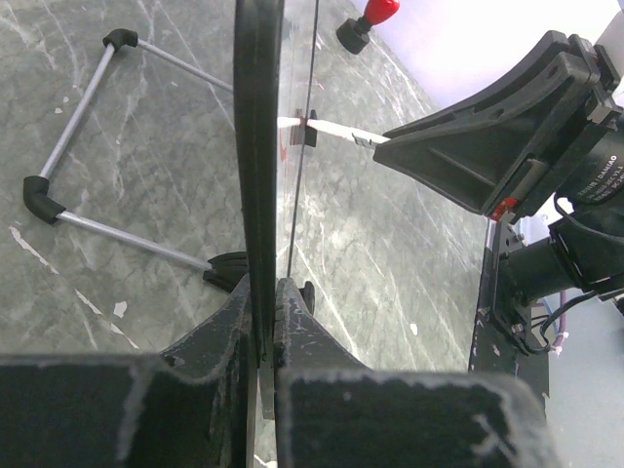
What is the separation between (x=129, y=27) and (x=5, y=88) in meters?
0.114

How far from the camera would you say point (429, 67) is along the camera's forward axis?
70.0 cm

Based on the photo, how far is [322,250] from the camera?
33.0 centimetres

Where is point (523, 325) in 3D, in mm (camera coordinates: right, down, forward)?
(234, 102, 478)

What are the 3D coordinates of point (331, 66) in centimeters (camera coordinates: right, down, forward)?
(2.3, -19.3, 48.9)

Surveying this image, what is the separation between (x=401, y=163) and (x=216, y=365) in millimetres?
237

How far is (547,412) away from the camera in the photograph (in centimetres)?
44.6

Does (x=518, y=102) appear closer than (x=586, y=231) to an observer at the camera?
Yes

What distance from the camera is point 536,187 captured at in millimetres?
250

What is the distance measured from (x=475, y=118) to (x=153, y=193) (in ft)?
0.647

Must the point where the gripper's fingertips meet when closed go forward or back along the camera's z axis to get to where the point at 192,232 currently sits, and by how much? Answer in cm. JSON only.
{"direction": "forward", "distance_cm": 10.7}

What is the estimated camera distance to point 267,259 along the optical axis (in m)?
0.078

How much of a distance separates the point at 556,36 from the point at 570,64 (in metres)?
0.042

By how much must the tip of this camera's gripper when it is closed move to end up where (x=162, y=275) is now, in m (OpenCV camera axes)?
(-0.069, 0.005, 0.081)

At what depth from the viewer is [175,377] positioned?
3.9 cm

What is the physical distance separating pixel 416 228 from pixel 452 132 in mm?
195

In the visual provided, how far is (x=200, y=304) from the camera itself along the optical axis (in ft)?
0.780

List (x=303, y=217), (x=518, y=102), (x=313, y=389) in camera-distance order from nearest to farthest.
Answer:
(x=313, y=389) < (x=518, y=102) < (x=303, y=217)

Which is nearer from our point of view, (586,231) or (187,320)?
(187,320)

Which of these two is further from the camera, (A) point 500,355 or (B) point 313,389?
(A) point 500,355

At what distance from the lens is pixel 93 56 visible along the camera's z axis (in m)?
0.265

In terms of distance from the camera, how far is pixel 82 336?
0.189 m

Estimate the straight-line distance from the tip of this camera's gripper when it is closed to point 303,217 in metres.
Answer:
0.188

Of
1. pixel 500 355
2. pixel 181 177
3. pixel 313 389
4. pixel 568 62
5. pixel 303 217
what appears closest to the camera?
pixel 313 389

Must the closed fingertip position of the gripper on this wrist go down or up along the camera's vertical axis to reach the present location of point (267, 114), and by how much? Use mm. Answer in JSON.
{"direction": "up", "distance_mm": 34}

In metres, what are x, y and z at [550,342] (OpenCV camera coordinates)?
(0.286, 0.131, 0.518)

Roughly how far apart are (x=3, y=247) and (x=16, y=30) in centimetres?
14.0
